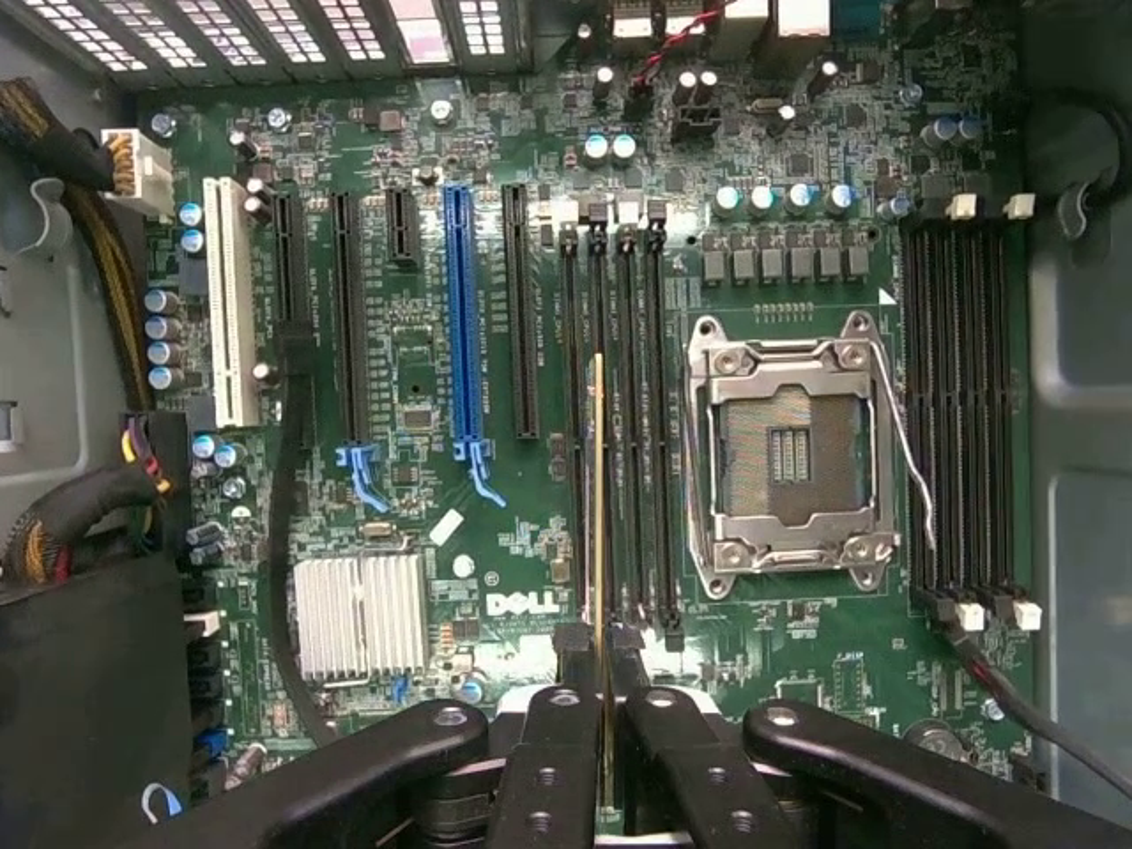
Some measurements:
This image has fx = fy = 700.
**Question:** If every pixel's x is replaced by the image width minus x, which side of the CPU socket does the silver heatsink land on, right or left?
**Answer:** right

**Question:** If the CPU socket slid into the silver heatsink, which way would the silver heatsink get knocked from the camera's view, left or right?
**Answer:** left

